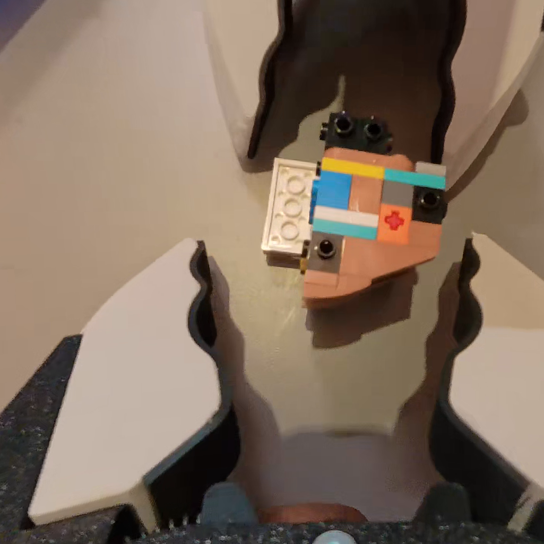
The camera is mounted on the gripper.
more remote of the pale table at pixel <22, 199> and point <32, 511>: pale table at pixel <22, 199>
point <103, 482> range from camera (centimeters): 6.7
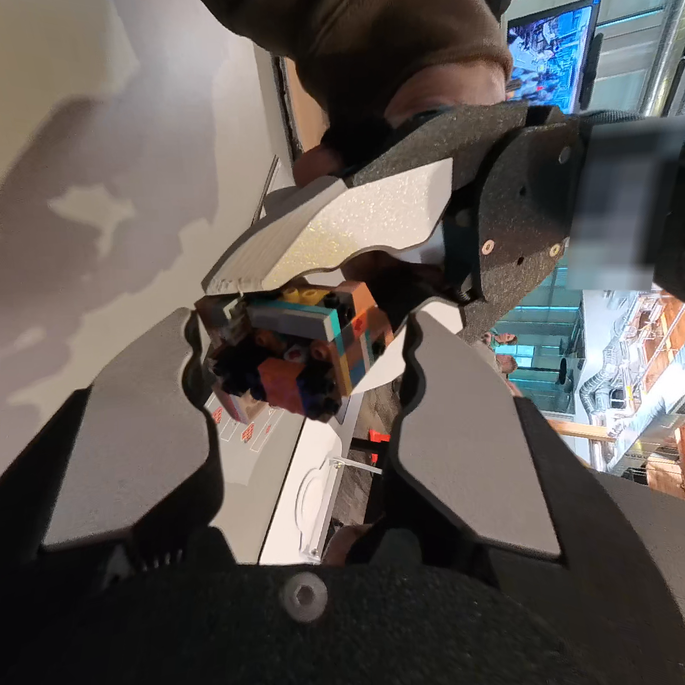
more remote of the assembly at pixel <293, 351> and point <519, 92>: point <519, 92>
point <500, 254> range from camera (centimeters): 15.8
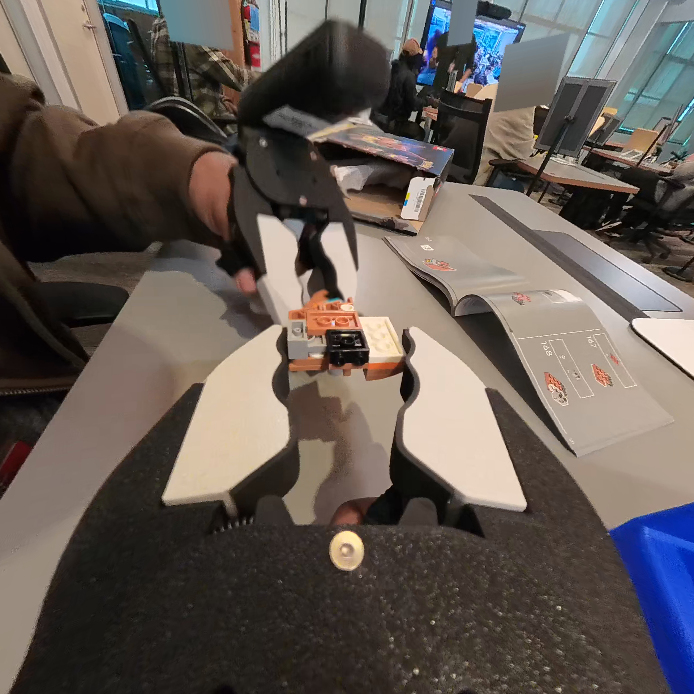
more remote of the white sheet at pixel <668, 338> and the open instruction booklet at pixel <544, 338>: white sheet
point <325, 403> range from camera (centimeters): 21.4
